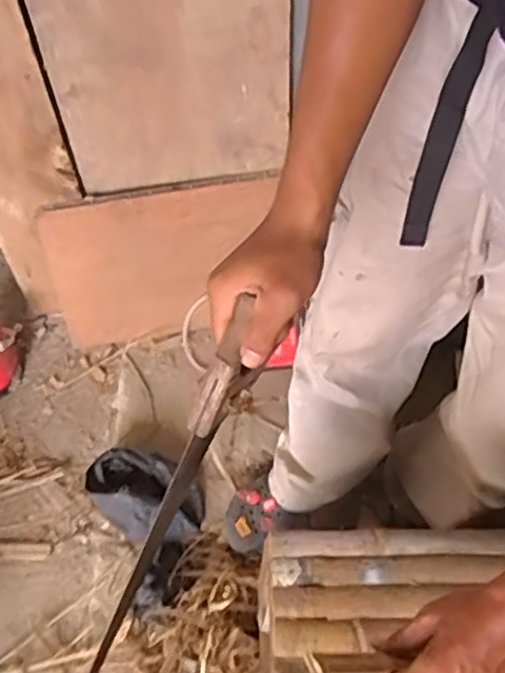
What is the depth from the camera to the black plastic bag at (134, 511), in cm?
117.0
